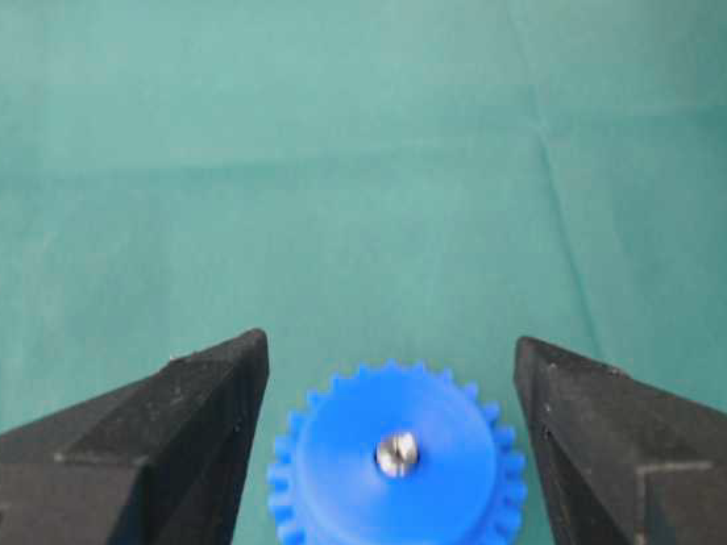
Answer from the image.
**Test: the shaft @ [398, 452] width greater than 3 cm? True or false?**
false

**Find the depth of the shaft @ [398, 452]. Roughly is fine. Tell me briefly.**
Approximately 25 cm.

